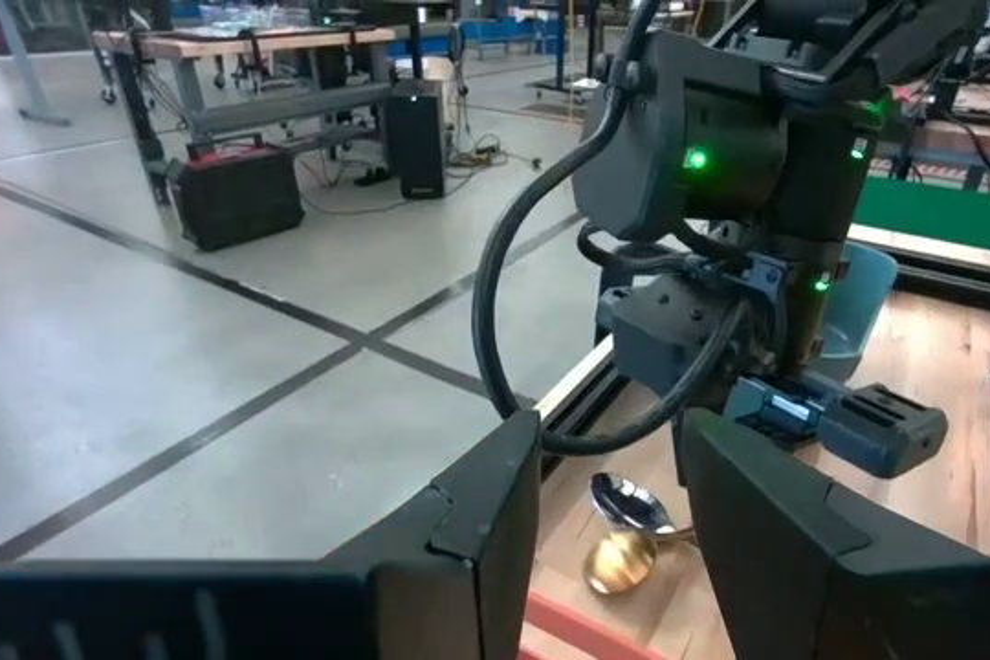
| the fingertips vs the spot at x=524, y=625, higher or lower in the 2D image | higher |
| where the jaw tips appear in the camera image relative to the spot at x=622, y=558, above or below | above |
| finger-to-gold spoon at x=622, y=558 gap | 23 centimetres |
